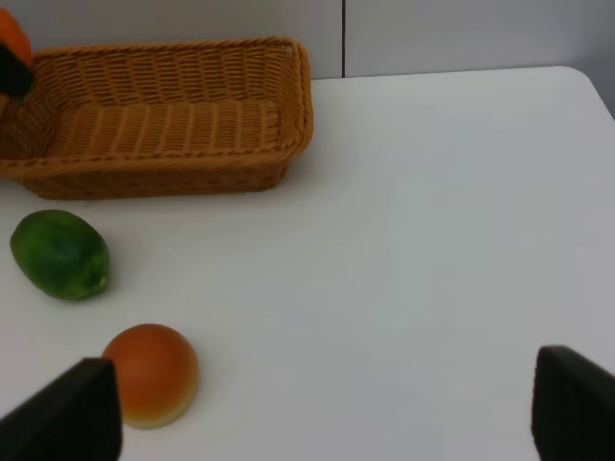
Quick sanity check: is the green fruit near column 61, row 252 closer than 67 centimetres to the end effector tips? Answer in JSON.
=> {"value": true}
